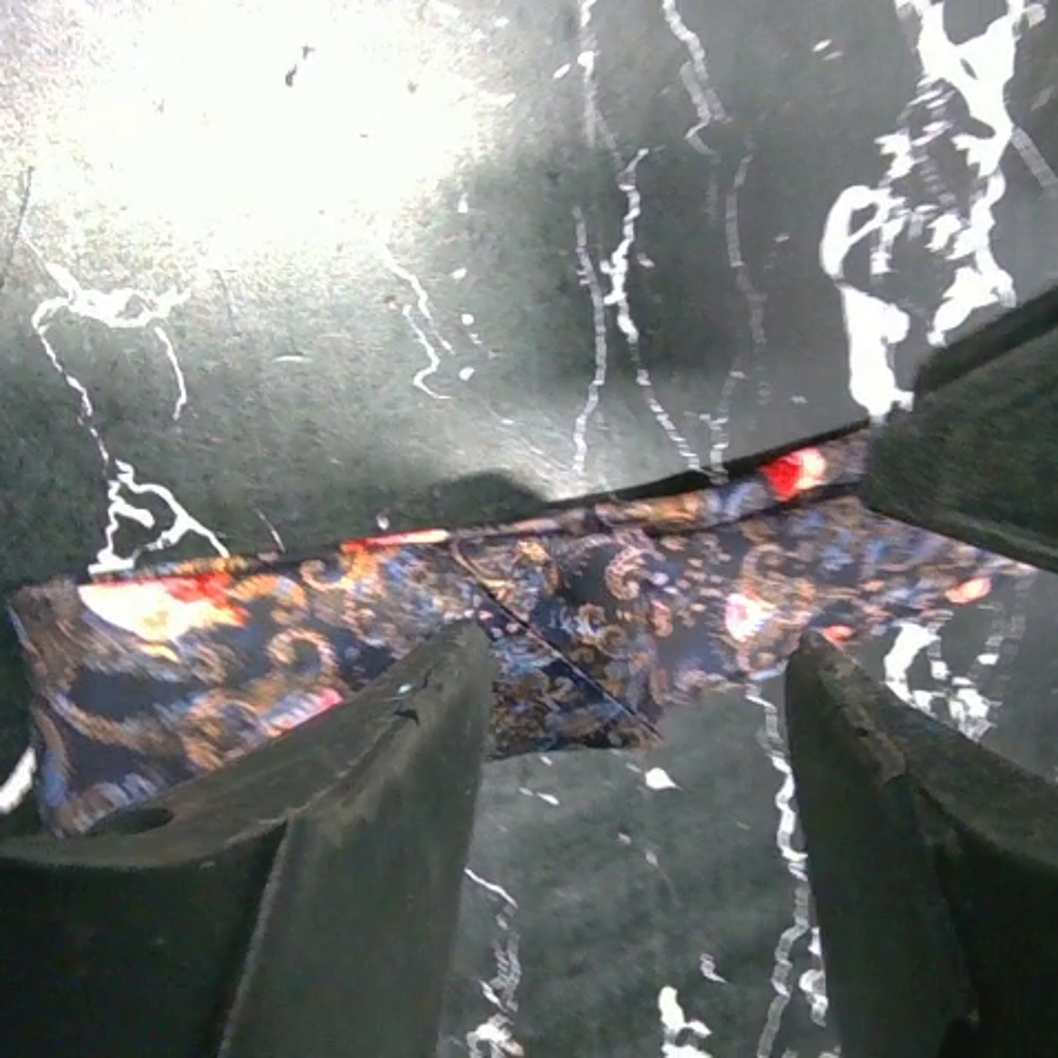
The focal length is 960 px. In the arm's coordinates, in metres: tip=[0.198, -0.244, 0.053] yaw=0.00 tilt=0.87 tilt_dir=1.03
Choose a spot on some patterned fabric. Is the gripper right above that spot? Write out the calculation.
Patterned fabric: pixel (642, 603)
Going straight down, the gripper lands at: (563, 617)
Error right in the image ≈ 0.018 m
Error up in the image ≈ 0.000 m
Image right, in the arm's axes = (cos(yaw), sin(yaw)) = (cos(0.00), sin(0.00)) = (1.000, 0.000)
Image up, in the arm's axes = (-sin(yaw), cos(yaw)) = (0.000, 1.000)
Move = error right × image right + error up × image up = 0.018 × (1.000, 0.000) + 0.000 × (0.000, 1.000) = (0.018, 0.000) m
New position = tip + move = (0.198, -0.244) + (0.018, 0.000) = (0.216, -0.244) m
Distance to move = √(0.018² + 0.000²) = 0.018 m
Lined up (within 0.02 m)? 0.018 < 0.02, so yes
